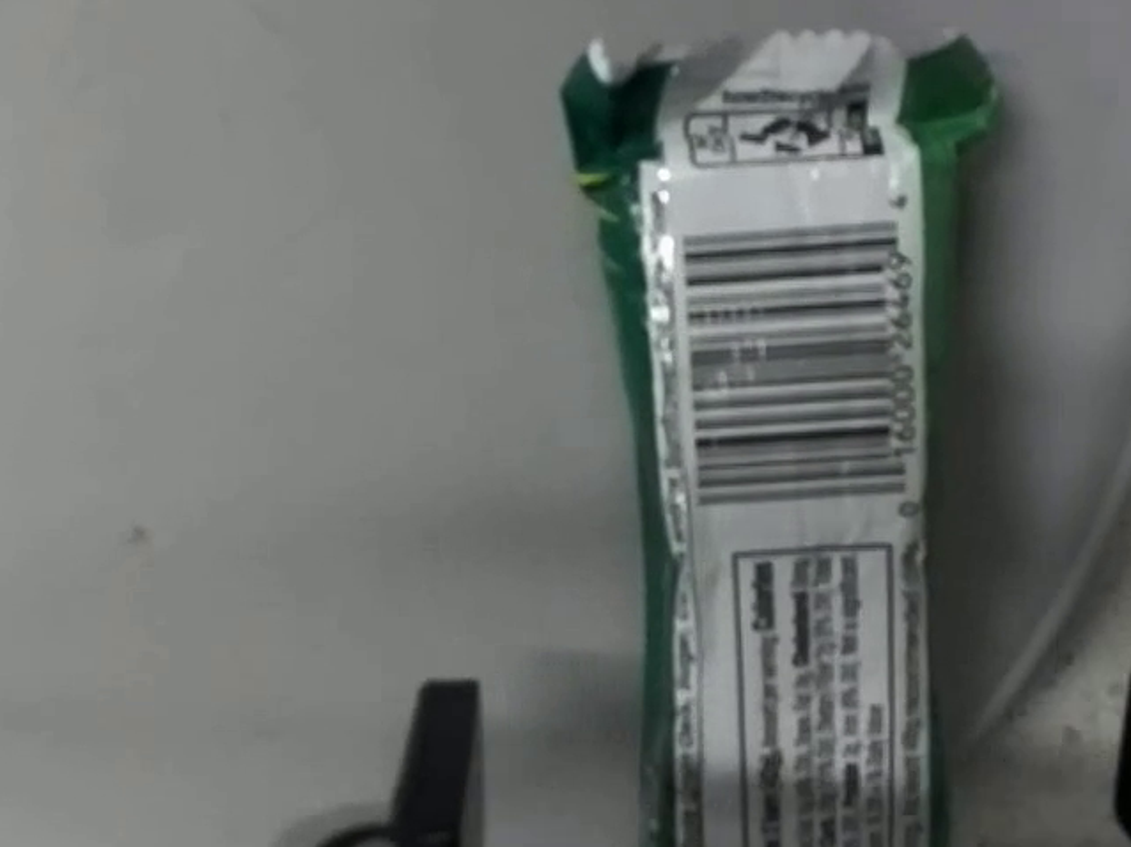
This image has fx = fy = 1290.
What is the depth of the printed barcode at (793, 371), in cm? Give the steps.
Physical size ~ 3.1 cm
Edges: (788, 229), (798, 496)
Apparent size = sqrt((798 - 788)**2 + (496 - 229)**2) = 267 px
Depth = focal length * physical size / apparent size = 1290 * 3.1 / 267 = 15.0 cm
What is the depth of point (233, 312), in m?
0.18
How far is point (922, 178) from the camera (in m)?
0.15
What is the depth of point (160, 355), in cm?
17.9
